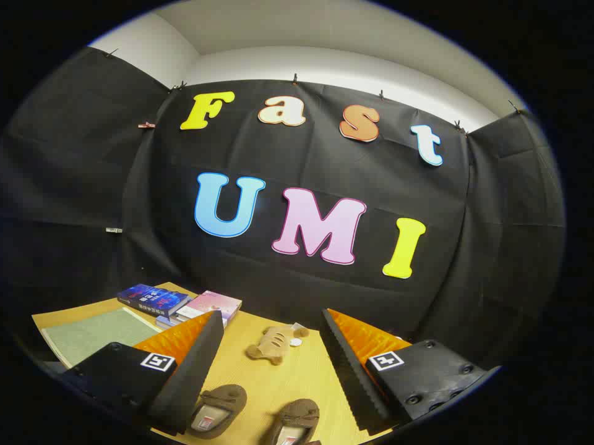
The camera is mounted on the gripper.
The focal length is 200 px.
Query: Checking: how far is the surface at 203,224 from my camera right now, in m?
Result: 0.917 metres
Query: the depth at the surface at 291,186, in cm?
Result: 89.2 centimetres
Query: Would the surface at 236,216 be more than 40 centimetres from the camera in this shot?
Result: yes
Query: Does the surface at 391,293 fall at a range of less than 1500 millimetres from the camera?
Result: yes
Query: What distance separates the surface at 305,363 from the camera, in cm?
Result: 48.2 centimetres
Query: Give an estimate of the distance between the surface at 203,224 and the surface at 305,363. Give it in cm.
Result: 82.4 centimetres
